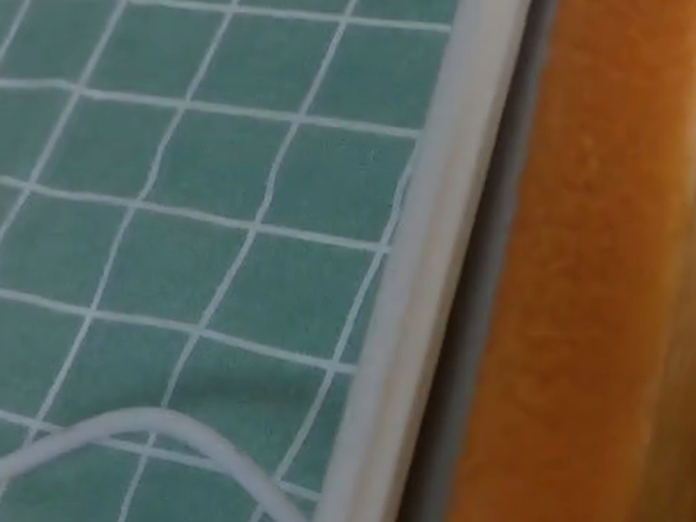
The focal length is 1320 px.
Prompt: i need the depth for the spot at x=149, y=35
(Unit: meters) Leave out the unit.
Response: 0.518

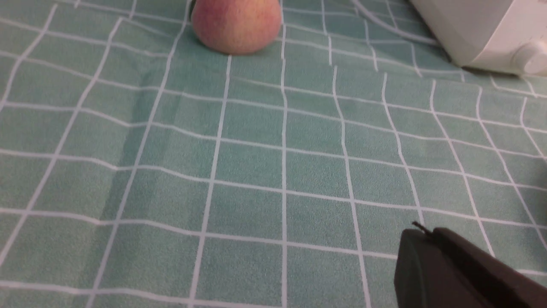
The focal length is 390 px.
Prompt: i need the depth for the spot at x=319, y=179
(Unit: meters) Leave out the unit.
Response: 0.271

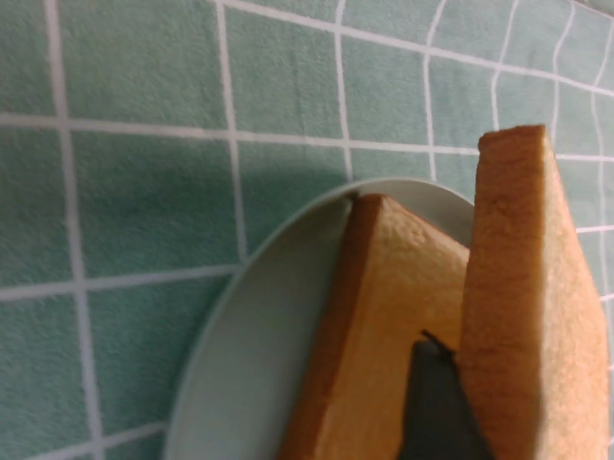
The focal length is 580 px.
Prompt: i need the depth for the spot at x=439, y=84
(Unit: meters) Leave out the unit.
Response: 0.242

